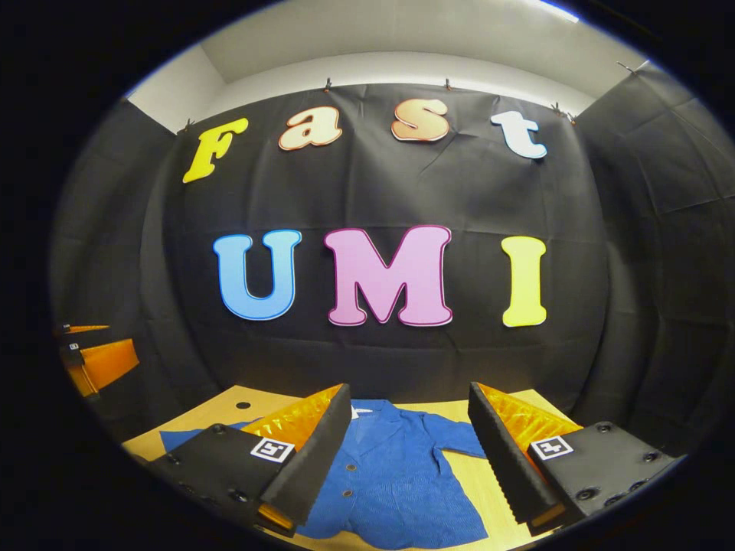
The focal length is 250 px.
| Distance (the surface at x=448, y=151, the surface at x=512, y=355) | 77 cm |
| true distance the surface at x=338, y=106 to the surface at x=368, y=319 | 88 cm |
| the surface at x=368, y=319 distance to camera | 69 cm |
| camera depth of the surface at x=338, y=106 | 72 cm |
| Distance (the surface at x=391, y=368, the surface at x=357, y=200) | 58 cm |
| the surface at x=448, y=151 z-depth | 66 cm |
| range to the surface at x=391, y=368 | 69 cm |
